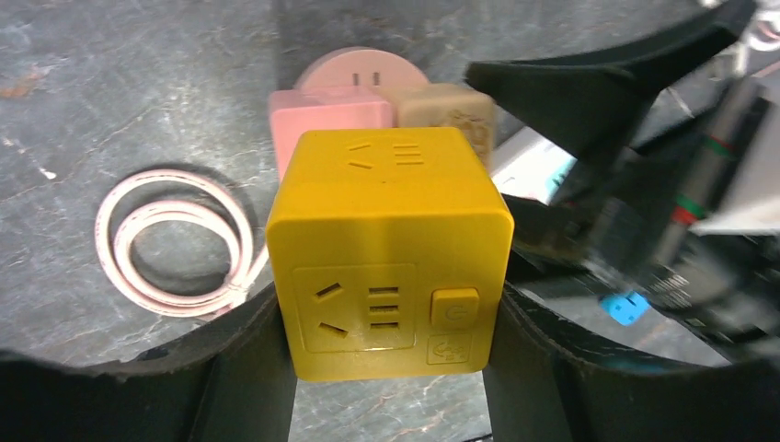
Of the round pink socket at (356, 66) and the yellow cube plug at (388, 232), is the round pink socket at (356, 66) the one that isn't nearer the camera?
yes
If a photographer sorted just the yellow cube plug at (388, 232) and the pink block at (328, 108) into near and far layers, would the yellow cube plug at (388, 232) go in the background or the foreground?
the foreground
